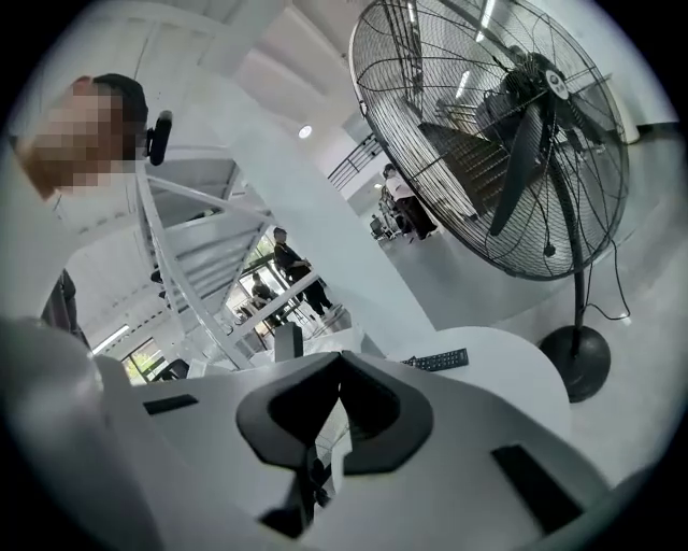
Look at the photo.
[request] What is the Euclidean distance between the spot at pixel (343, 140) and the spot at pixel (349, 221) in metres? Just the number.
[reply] 6.3
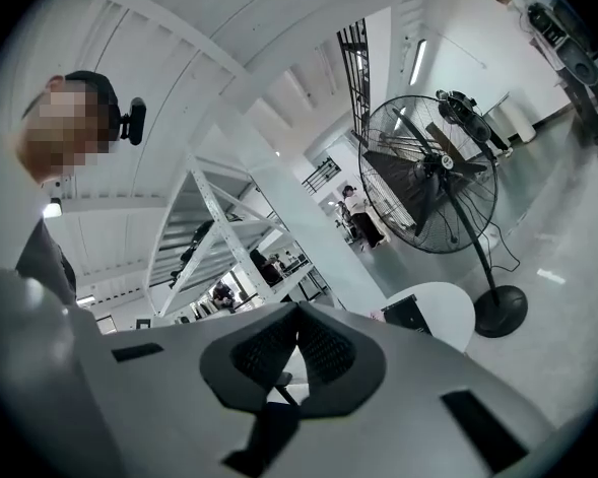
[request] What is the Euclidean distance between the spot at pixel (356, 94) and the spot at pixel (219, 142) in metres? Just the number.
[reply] 4.3
